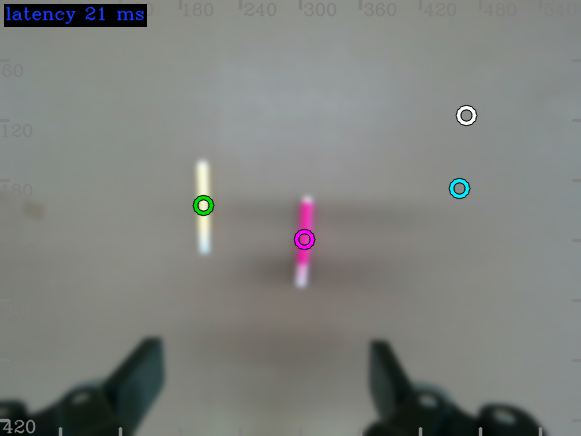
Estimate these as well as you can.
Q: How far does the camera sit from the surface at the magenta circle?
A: Approximately 51.0 centimetres.
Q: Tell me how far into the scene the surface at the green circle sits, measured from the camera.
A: Approximately 50.6 centimetres.
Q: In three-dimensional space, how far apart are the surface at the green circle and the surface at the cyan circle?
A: Approximately 36.7 centimetres.
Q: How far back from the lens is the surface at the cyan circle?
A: Approximately 50.1 centimetres.
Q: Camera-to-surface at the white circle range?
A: Approximately 48.2 centimetres.
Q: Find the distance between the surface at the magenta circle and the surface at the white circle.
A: Approximately 28.3 centimetres.
